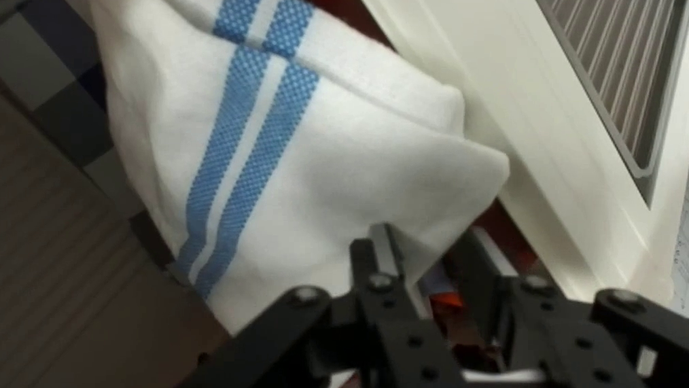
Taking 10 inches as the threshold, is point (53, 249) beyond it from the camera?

yes

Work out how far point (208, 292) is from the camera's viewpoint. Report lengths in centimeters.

22.4

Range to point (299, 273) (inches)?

7.2

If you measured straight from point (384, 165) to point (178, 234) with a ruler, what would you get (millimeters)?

110

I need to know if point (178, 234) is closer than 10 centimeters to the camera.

no

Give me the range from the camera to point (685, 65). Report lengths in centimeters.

28.2

